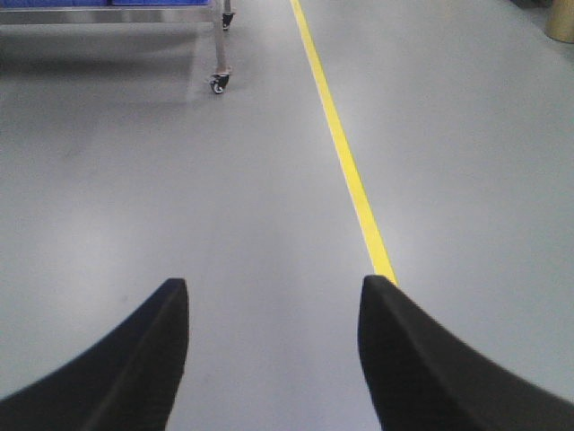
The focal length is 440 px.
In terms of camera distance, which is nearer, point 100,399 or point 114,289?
point 100,399

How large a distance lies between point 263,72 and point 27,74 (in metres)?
1.18

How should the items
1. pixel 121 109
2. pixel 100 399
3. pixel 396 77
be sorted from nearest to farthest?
pixel 100 399 → pixel 121 109 → pixel 396 77

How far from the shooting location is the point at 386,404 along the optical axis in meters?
0.11

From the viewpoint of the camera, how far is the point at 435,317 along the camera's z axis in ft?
3.62

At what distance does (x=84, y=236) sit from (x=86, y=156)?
0.44m

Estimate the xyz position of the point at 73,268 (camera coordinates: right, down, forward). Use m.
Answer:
(-0.605, 0.219, 1.328)

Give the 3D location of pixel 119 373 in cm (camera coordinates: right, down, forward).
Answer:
(-3.0, 3.4, 8.5)

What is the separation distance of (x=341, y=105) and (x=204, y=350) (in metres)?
1.28

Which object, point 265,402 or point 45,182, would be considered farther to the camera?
point 45,182

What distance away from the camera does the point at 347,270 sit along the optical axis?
4.328ft

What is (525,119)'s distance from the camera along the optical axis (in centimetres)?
192.0

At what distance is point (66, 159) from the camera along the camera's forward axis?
1727 millimetres

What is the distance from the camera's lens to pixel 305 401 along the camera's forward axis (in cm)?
104.2

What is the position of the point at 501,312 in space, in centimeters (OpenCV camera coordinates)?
(61.4, 32.0, 121.6)

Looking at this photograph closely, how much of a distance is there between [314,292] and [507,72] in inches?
66.62

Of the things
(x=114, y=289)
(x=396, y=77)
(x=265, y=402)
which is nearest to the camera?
(x=265, y=402)

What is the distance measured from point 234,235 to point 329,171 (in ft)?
1.53

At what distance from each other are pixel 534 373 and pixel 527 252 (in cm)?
40.7

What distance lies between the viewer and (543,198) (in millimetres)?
1549

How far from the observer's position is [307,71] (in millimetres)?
2259

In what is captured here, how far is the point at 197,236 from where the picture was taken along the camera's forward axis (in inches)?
55.92

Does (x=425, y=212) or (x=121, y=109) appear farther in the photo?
(x=121, y=109)
